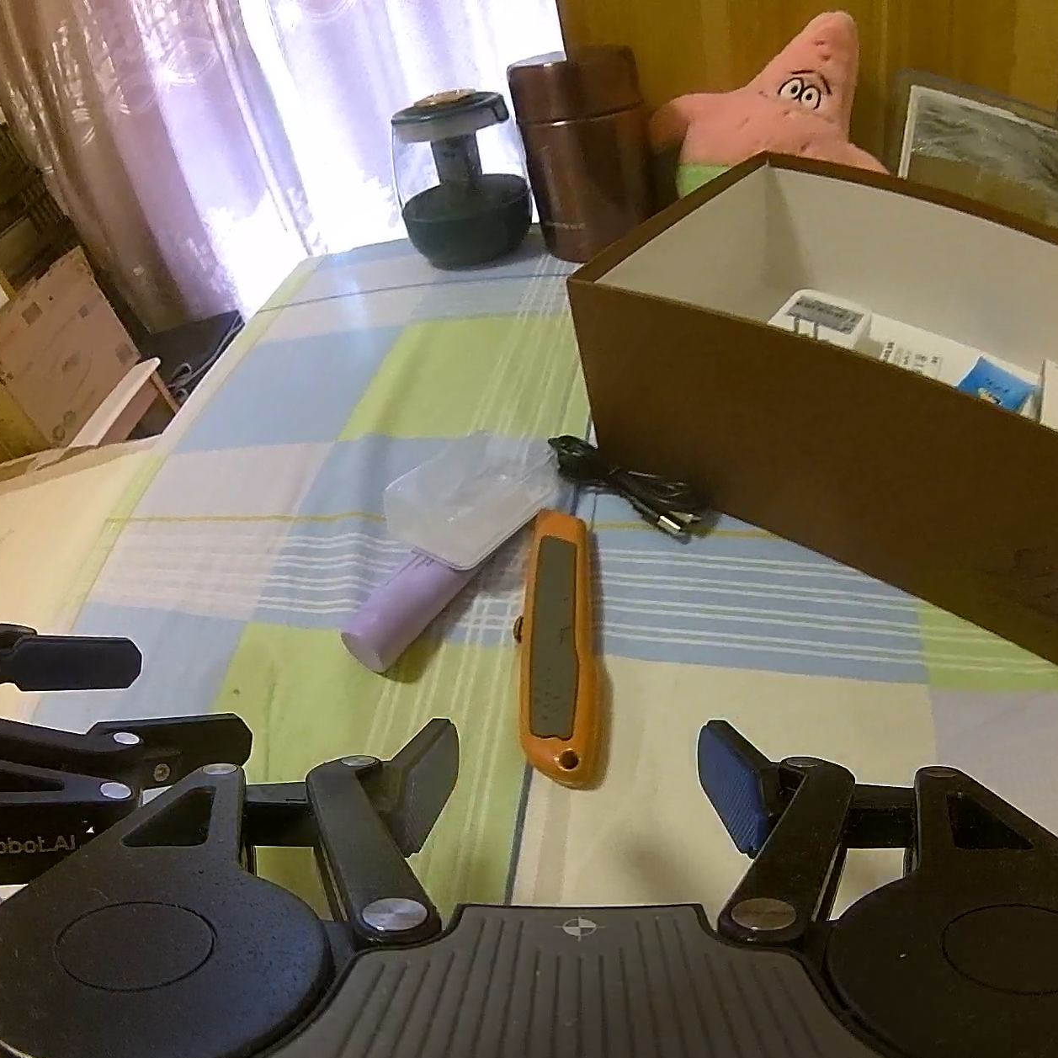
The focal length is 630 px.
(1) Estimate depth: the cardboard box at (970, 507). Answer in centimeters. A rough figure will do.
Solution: approximately 21 centimeters
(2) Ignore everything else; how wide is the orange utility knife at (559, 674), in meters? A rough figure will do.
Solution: approximately 0.03 meters
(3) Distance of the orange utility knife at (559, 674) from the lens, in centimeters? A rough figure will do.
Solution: approximately 26 centimeters
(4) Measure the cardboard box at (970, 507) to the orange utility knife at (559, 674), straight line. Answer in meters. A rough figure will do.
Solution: approximately 0.18 meters
